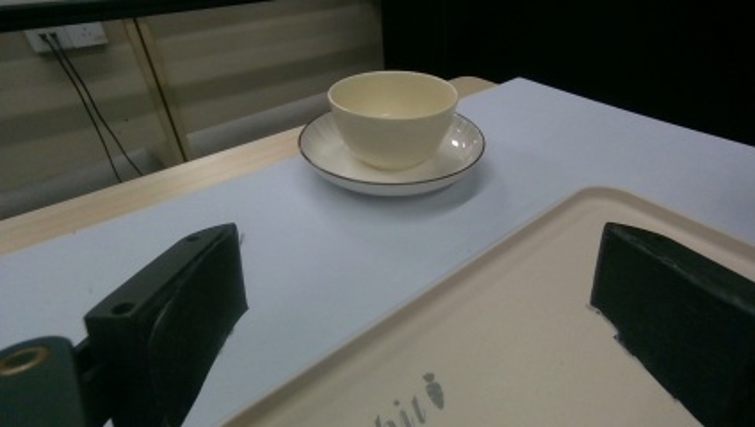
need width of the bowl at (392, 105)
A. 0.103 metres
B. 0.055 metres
A

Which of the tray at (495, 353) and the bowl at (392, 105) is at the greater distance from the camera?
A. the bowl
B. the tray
A

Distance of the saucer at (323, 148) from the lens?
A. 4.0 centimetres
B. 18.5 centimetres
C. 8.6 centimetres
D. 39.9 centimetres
D

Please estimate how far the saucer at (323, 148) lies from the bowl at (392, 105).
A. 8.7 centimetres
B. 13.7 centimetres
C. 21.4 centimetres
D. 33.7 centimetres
A

